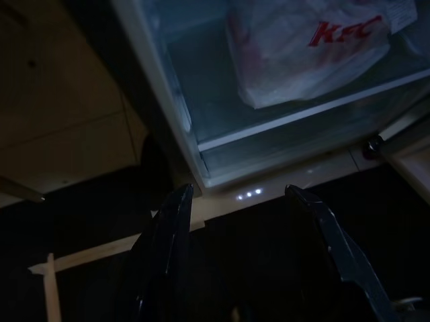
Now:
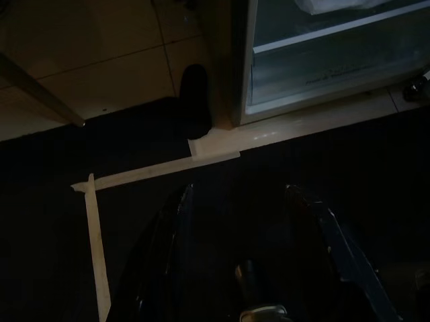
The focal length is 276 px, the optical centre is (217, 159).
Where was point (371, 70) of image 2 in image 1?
[328, 136]
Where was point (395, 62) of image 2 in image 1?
[349, 127]
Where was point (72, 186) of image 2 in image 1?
[29, 268]
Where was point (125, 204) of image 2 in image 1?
[87, 286]
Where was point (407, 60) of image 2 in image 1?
[361, 125]
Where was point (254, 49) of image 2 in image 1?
[200, 147]
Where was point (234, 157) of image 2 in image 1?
[199, 228]
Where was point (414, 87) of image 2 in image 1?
[371, 147]
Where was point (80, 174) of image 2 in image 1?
[38, 255]
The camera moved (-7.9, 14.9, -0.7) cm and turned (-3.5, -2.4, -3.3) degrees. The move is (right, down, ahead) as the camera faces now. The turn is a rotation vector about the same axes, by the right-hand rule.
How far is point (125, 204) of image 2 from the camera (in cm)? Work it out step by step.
In image 1: (87, 286)
Lens distortion: small
Corrected for the turn = (87, 286) rotated by (3.5, 2.4, 3.3) degrees = (98, 257)
Disparity in y = 257 − 204 = 53 px
Pixels from centre = 257 − 159 = 98 px
Depth = (focal length × move down − pixels from centre × move ahead) / disparity = (276 × 14.9 − 98 × (-0.7)) / 53 = (4112.4 − (-68.6)) / 53 = 4181 / 53 = 78.9 cm
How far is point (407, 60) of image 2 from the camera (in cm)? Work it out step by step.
In image 1: (361, 125)
Lens distortion: small
Corrected for the turn = (361, 125) rotated by (3.5, 2.4, 3.3) degrees = (380, 116)
Disparity in y = 116 − 60 = 56 px
Pixels from centre = 116 − 159 = -43 px
Depth = (focal length × move down − pixels from centre × move ahead) / disparity = (276 × 14.9 − (-43) × (-0.7)) / 56 = (4112.4 − 30.1) / 56 = 4082.3 / 56 = 72.9 cm
